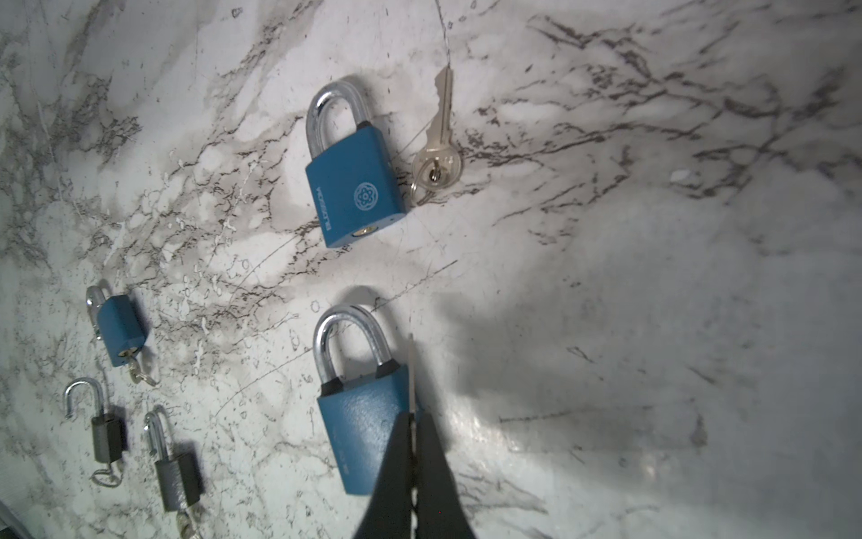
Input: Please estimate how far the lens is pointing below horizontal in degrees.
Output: 67 deg
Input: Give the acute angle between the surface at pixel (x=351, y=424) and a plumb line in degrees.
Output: 87 deg
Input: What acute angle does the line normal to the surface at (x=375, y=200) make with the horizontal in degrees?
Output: 78 deg
